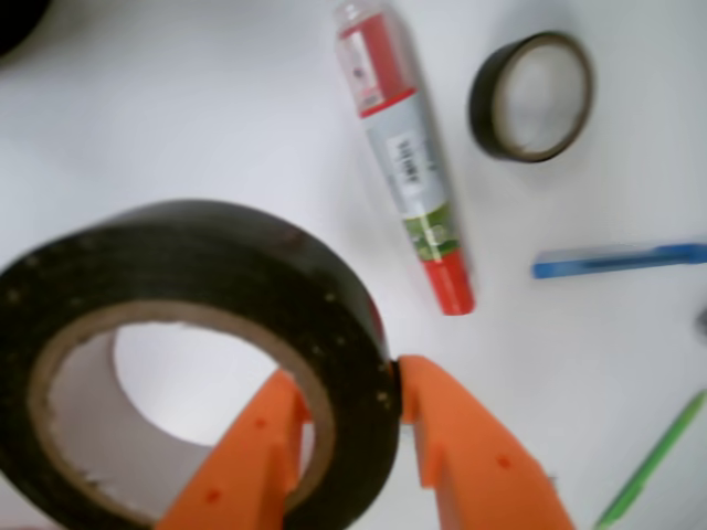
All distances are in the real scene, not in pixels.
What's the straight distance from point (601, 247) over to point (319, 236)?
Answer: 15.9 cm
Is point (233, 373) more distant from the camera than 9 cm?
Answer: yes
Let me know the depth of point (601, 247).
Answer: 21.1 cm
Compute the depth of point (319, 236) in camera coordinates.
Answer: 16.2 cm
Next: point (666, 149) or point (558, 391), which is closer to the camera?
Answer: point (666, 149)
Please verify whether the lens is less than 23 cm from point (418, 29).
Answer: yes
